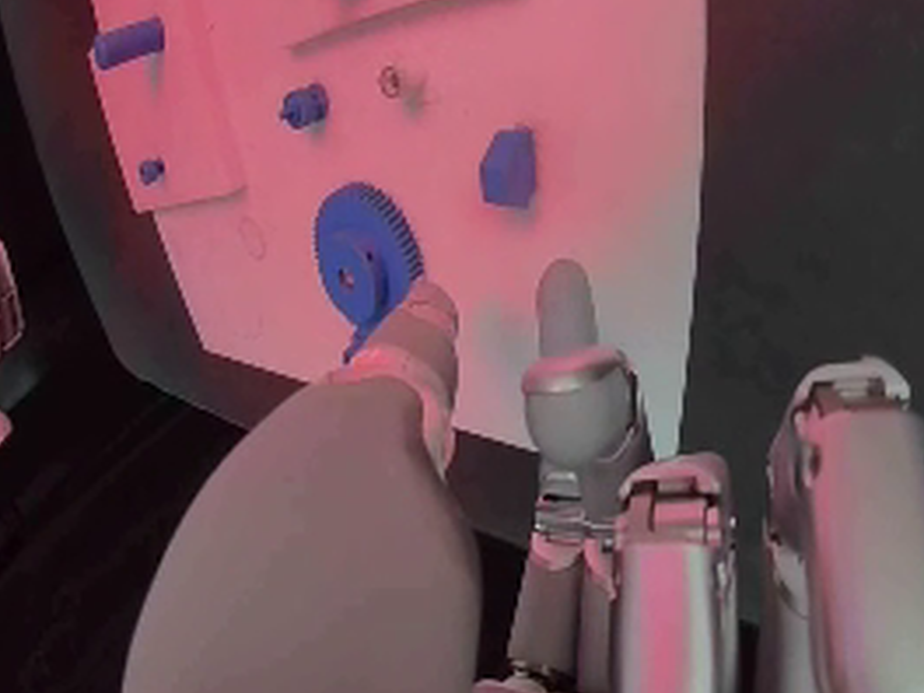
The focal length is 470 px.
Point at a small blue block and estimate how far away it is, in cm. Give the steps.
Pixel: (505, 169)
Opposite edges: (507, 131), (507, 204)
Size in the image = 204 - 131 = 73 px
True size ≈ 2.1 cm
Distance from the camera = focal length × true size / size in the image = 470 × 2.1 / 73 = 13.5 cm
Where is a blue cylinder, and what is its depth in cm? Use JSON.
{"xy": [145, 36], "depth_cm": 18.1}
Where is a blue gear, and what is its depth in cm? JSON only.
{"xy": [365, 253], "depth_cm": 19.9}
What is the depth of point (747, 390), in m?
0.163
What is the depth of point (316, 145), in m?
0.201
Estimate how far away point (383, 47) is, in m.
0.161
